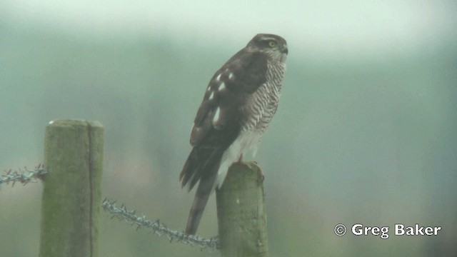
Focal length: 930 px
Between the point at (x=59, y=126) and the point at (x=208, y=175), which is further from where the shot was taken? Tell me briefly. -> The point at (x=208, y=175) is further.
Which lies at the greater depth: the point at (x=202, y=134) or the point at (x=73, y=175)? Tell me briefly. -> I think the point at (x=202, y=134).
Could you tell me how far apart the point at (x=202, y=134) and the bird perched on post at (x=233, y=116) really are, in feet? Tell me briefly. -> It's about 0.3 feet.
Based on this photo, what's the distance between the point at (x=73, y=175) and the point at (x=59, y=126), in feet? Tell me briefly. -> Roughly 0.2 feet.
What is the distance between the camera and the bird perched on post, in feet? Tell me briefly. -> Roughly 4.8 feet from the viewpoint.
